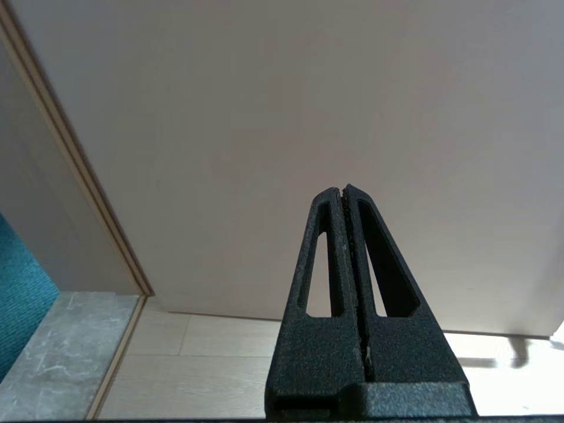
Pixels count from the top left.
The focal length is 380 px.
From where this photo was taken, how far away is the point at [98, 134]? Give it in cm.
Estimated at 67.3 centimetres.
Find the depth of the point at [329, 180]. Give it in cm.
It's 65.7 centimetres away.
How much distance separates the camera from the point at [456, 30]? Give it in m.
About 0.474 metres from the camera.
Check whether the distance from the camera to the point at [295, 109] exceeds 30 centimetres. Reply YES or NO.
YES
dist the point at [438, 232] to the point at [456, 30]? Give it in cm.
Roughly 35.5 centimetres.
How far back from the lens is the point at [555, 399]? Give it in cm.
75.7 centimetres, roughly.
